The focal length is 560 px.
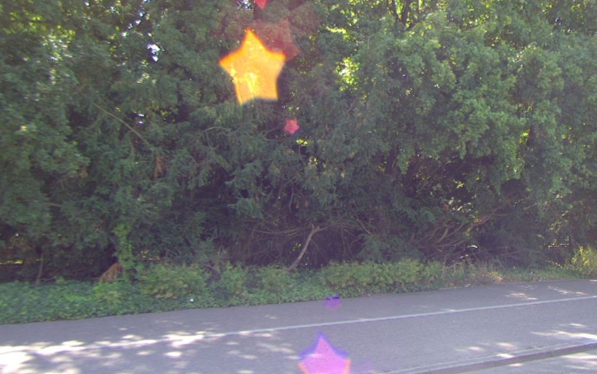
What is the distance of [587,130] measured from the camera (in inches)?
609

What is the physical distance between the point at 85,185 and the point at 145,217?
1171 millimetres

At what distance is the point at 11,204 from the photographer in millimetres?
9096

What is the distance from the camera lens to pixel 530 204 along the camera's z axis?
15.9m

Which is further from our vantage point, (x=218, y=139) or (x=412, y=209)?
(x=412, y=209)

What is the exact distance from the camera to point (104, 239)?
9790 millimetres

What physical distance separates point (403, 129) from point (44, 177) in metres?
8.81

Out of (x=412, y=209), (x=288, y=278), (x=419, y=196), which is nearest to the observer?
(x=288, y=278)

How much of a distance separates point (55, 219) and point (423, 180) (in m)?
10.7

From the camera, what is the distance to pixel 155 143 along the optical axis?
11.0 metres

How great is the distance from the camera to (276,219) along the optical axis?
45.0ft

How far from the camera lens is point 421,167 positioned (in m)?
17.6

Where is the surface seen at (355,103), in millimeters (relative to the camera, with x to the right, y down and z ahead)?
(1141, -1577, 11032)

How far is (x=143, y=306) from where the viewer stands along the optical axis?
28.5 ft

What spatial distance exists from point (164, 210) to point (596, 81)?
9.82 meters

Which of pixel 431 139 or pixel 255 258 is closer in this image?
pixel 431 139

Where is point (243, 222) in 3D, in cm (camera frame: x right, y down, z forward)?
(-129, 80, 1316)

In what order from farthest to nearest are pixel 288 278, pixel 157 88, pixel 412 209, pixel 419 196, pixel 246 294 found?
pixel 419 196
pixel 412 209
pixel 288 278
pixel 157 88
pixel 246 294

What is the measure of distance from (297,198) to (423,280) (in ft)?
11.1

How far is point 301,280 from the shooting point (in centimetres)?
1097

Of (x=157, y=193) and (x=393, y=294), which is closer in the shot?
(x=157, y=193)

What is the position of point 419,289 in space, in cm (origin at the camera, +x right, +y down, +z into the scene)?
(255, 206, 1154)

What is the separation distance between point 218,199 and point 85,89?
4.16 m
